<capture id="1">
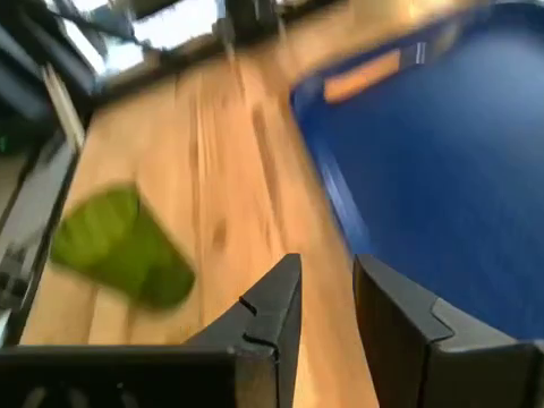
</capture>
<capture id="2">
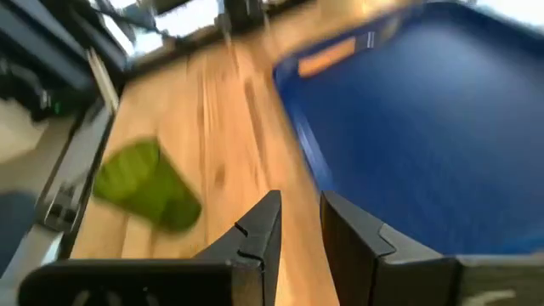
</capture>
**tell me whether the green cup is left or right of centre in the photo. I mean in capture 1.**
Left

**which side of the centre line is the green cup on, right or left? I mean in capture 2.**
Left

